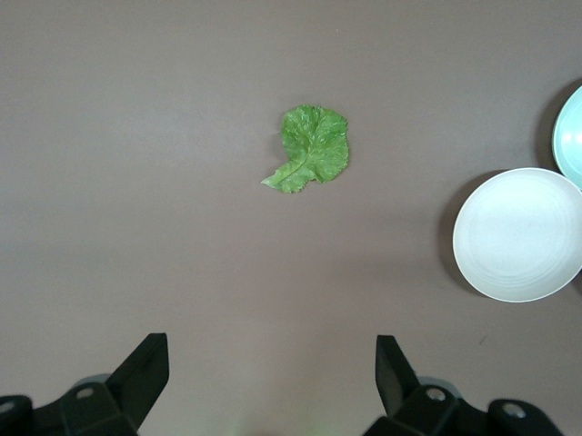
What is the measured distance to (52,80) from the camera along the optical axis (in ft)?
1.950

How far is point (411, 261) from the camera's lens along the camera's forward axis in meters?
0.616

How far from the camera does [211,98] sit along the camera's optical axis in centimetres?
58.8

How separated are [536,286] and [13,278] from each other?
936mm

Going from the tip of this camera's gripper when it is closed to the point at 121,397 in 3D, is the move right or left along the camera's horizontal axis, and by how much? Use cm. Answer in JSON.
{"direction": "left", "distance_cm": 4.6}

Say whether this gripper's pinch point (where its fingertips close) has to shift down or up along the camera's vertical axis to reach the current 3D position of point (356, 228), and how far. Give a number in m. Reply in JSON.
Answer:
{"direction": "up", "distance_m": 0.051}

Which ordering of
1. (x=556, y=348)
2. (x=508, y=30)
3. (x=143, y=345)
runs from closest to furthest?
(x=143, y=345) < (x=508, y=30) < (x=556, y=348)

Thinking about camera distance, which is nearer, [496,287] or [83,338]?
[496,287]

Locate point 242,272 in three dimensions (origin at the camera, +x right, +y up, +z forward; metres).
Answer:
(-0.092, -0.092, 0.632)

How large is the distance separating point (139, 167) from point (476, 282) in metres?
0.608

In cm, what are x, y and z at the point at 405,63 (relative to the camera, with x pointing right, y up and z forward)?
(18.0, 25.7, 56.7)

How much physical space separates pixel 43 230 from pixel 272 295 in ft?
1.425

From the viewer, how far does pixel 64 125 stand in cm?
60.5

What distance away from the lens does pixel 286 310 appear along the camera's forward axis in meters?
0.640

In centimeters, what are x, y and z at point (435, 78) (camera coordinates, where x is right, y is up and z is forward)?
(22.9, 23.3, 56.8)

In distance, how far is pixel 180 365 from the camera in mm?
666

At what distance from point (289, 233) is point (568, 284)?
1.623 ft

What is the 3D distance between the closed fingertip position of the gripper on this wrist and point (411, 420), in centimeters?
8.2

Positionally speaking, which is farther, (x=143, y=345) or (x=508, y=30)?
(x=508, y=30)

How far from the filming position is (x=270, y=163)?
0.601m

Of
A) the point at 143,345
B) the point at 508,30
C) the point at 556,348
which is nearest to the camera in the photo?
the point at 143,345

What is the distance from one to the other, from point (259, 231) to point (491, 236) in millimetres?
394

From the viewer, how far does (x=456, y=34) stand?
0.557 meters

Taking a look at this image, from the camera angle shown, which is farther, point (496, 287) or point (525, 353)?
point (525, 353)

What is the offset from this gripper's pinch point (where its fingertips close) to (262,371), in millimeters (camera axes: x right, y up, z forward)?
(-49, -218, 496)

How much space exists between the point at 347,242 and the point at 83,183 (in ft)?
1.570

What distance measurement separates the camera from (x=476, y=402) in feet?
2.137
